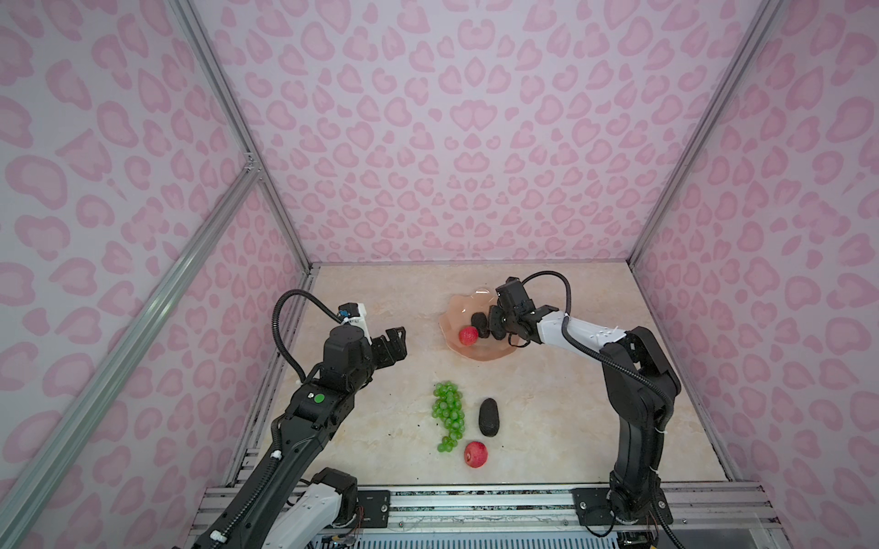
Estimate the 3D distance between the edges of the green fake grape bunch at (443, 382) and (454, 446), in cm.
15.5
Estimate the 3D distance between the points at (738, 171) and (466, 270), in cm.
77.4
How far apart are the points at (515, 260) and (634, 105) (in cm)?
57.9
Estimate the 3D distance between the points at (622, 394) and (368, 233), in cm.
91.3
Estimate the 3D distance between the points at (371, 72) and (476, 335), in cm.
71.7
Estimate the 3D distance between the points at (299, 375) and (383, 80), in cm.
70.6
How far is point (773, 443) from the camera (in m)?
0.75
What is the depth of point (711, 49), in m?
0.77
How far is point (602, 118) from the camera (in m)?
0.89
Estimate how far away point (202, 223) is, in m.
0.77
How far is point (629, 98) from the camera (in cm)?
85.5
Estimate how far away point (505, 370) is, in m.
0.97
